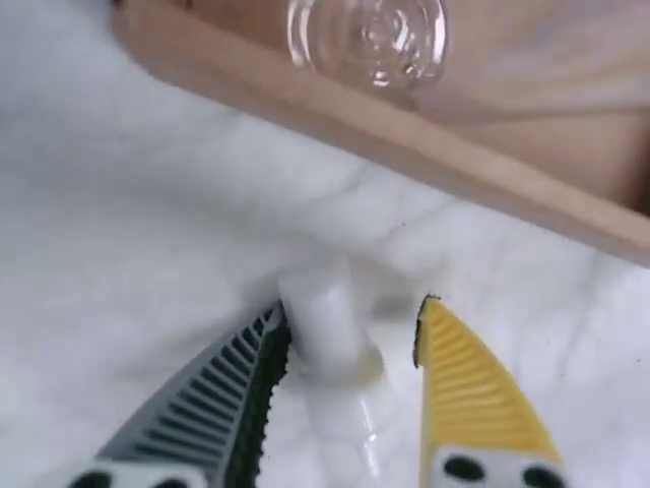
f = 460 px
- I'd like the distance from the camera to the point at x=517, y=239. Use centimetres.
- 14.4cm
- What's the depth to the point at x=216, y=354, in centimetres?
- 10.4cm
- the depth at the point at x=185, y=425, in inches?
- 3.4in
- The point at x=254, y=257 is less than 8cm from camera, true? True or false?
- False
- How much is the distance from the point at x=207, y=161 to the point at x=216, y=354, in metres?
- 0.050m
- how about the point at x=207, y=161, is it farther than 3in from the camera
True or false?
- True
